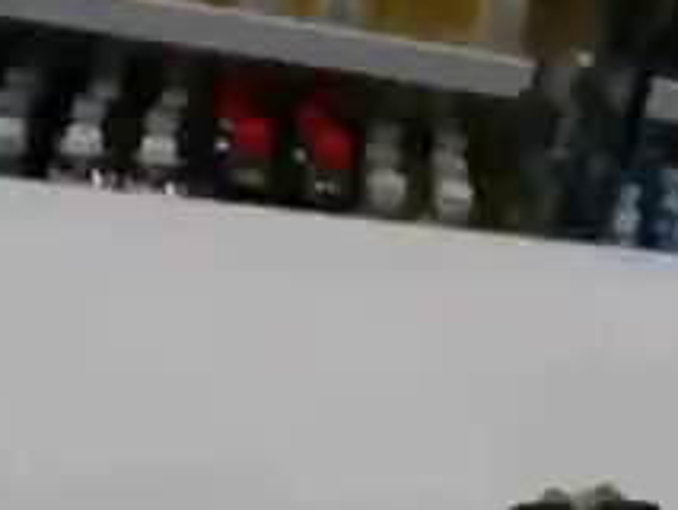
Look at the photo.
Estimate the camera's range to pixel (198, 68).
around 118.7 centimeters

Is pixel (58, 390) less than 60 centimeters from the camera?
yes

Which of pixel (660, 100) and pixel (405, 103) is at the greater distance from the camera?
pixel (405, 103)

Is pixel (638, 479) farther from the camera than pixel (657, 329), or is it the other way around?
pixel (657, 329)

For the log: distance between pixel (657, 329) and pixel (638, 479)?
around 10.9 centimeters

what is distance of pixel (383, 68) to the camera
around 99.1 centimeters

